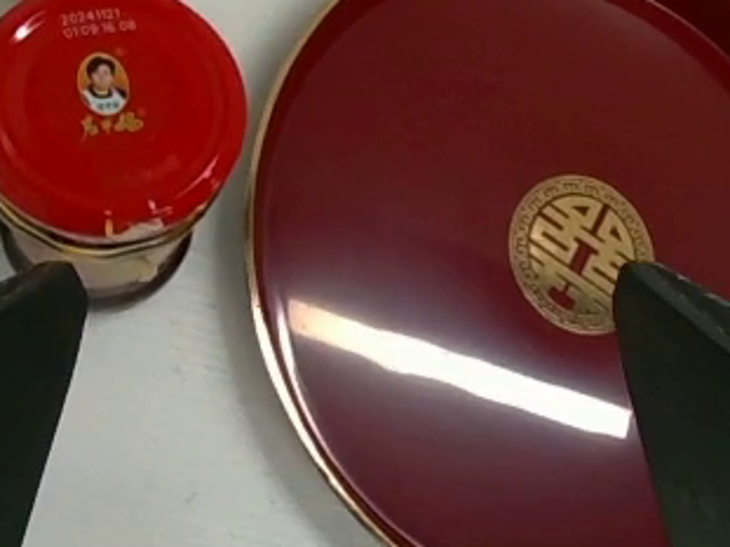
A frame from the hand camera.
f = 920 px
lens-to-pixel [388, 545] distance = 0.33 m
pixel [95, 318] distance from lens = 0.34 m
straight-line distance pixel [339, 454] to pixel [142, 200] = 0.17 m
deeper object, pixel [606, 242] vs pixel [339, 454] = pixel [606, 242]
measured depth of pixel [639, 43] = 0.43 m
